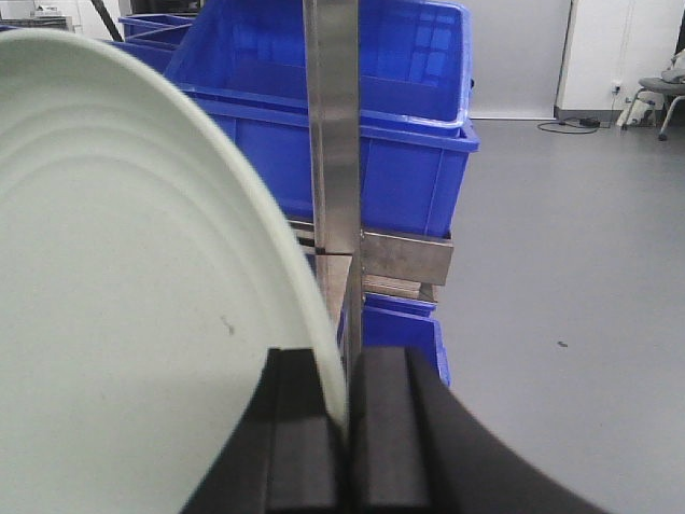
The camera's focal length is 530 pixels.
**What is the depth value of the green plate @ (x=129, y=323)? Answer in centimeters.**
15.2 centimeters

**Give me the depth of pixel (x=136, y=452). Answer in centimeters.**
15.1 centimeters

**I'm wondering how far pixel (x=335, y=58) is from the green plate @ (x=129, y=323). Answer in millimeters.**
508 millimeters

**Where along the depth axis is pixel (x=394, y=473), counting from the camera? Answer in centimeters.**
7.8 centimeters

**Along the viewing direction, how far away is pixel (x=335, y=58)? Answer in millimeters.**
595 millimeters

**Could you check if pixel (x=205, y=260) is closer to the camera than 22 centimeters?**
yep

